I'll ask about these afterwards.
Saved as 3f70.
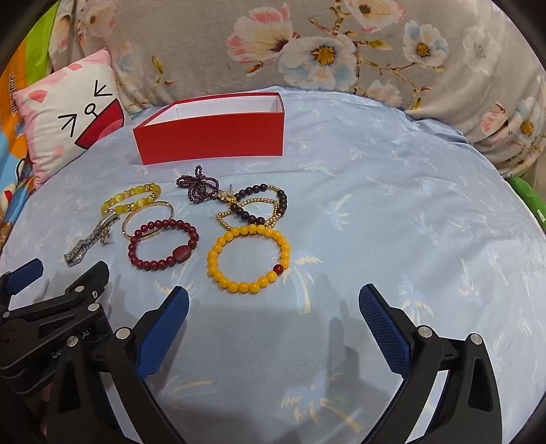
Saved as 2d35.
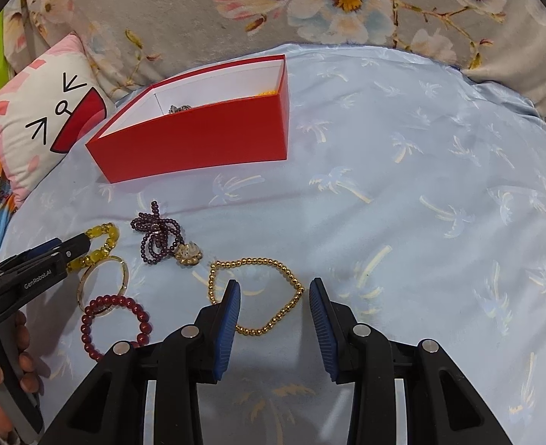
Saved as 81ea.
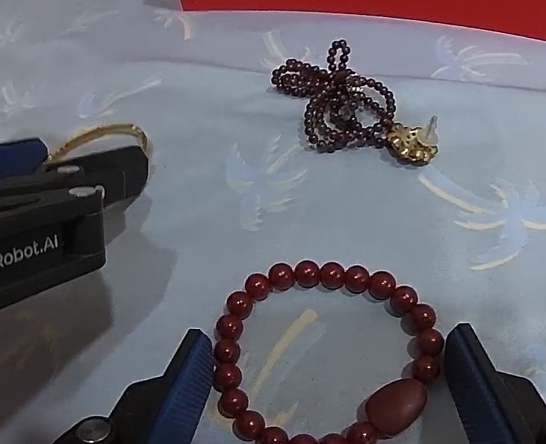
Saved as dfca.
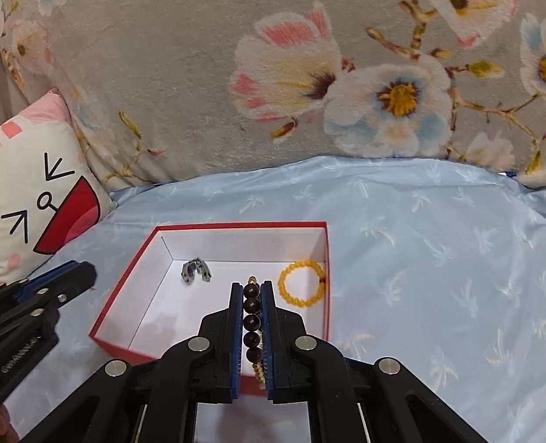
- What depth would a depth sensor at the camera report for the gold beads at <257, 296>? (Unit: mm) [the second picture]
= 135
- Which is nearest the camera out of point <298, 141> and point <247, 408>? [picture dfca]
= point <247, 408>
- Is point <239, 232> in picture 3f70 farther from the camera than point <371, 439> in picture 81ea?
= yes
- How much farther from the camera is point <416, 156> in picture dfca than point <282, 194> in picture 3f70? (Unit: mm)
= 217
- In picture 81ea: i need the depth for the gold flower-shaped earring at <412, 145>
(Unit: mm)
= 162
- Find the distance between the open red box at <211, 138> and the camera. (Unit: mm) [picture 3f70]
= 268
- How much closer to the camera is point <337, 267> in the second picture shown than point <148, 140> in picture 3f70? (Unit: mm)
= 120
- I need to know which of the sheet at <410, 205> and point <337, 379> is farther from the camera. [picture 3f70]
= sheet at <410, 205>
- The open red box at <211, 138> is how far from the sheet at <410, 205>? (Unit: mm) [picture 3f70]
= 276
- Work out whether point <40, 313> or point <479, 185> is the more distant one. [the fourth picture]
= point <479, 185>
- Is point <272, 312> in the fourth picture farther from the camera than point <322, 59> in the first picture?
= no
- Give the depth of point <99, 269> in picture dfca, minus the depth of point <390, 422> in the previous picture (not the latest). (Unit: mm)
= 280
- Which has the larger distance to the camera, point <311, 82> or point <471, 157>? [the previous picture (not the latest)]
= point <311, 82>
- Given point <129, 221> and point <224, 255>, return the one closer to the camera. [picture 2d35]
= point <224, 255>
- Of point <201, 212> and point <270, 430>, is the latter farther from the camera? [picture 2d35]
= no
